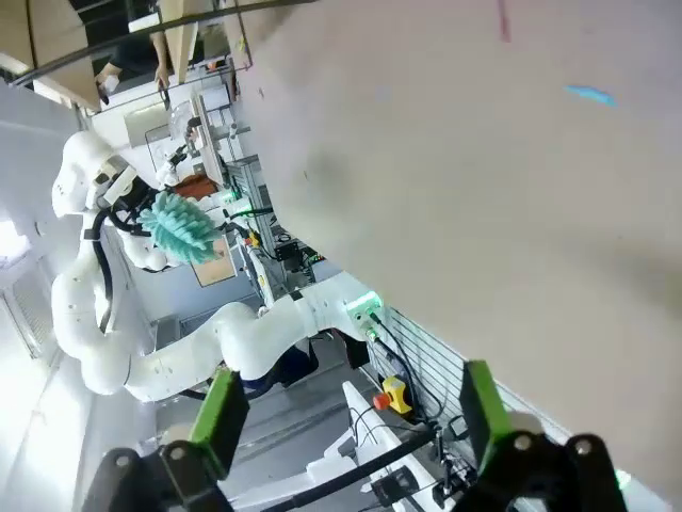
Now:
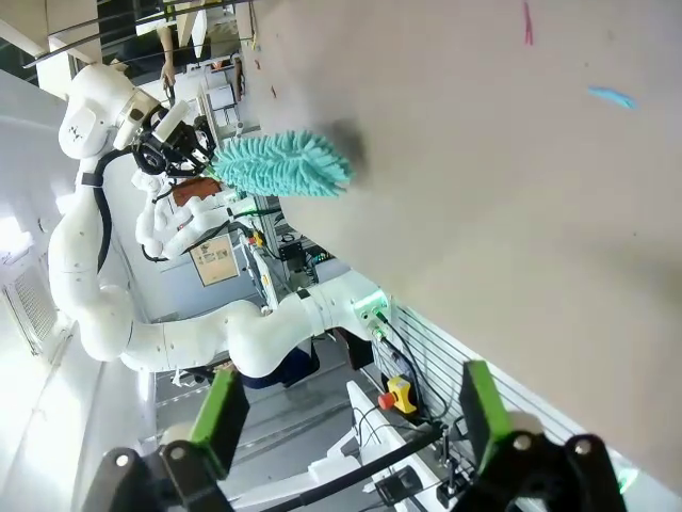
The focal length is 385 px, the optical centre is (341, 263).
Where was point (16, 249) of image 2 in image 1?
[13, 253]
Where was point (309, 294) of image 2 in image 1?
[302, 296]
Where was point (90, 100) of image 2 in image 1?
moved
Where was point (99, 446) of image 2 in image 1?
[99, 447]
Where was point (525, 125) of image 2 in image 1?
[505, 126]
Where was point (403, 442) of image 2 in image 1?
[399, 442]
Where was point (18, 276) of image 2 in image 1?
[16, 280]
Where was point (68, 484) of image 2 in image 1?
[69, 485]
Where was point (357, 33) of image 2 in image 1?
[339, 35]
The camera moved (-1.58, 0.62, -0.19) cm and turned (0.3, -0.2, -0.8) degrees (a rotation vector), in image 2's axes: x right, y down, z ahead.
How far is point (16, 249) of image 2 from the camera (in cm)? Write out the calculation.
In image 1: (13, 253)
Lens distortion: too large to triangulate
Estimated depth ~ 248.4 cm
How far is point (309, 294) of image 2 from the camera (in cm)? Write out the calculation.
In image 1: (302, 296)
Lens distortion: small
With the camera's turn undone = (302, 296) rotated by (-0.3, 0.2, 0.8) degrees = (303, 297)
Disparity in x = 303 - 309 = -6 px, too small to triangulate
Estimated depth ~ 89.8 cm
